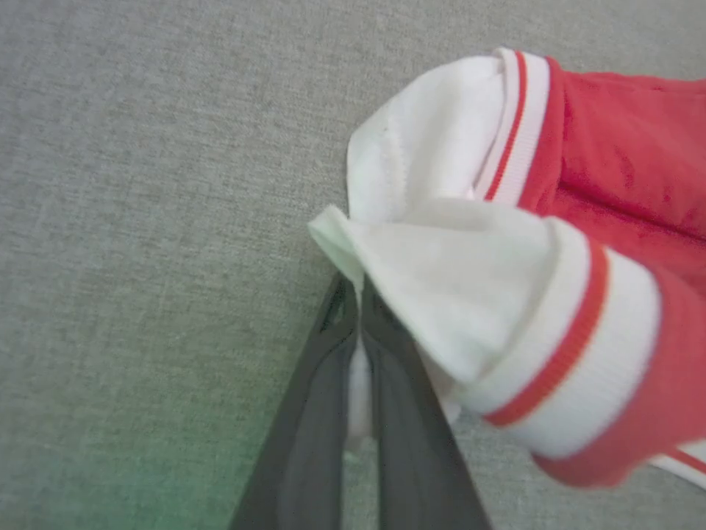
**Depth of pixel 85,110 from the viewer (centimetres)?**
9.9 cm

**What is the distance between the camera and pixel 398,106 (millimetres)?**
107 mm

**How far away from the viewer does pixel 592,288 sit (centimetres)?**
5.9 cm

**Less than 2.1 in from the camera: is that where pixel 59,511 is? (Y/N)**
N

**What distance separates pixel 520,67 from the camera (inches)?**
4.2 in

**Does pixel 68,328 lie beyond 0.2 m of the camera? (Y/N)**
N

